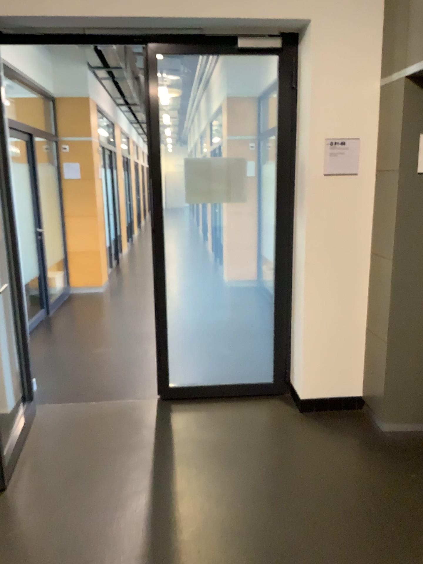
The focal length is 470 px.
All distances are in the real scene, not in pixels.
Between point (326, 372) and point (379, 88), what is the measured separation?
1799 mm

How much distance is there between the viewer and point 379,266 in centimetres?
283

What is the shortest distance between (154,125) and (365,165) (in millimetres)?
1365

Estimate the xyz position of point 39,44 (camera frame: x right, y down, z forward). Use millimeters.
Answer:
(-1052, -1426, 2914)

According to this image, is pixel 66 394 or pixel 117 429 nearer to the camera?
pixel 117 429

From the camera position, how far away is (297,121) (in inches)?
120

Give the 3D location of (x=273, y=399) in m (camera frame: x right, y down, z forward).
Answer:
(0.45, 0.89, 3.43)

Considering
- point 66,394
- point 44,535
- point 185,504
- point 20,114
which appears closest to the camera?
point 44,535

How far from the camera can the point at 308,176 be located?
2924 mm

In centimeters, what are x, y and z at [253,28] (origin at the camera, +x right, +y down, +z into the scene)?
(26, -149, 285)

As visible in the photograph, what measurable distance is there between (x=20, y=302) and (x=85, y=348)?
1379 mm

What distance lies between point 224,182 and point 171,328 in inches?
42.4

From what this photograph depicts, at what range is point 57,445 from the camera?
285cm

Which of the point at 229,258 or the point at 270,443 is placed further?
the point at 229,258

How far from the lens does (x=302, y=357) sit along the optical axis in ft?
10.4

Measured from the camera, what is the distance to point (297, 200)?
3.12 metres

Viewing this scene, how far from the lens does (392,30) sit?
2574mm

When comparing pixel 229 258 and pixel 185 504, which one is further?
pixel 229 258

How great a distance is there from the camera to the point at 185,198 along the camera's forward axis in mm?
3166

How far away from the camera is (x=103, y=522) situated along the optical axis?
7.25ft

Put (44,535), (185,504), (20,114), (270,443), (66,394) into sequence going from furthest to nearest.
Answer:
(66,394)
(20,114)
(270,443)
(185,504)
(44,535)

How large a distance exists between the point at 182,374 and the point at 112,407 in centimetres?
56

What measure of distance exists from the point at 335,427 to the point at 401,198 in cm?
147
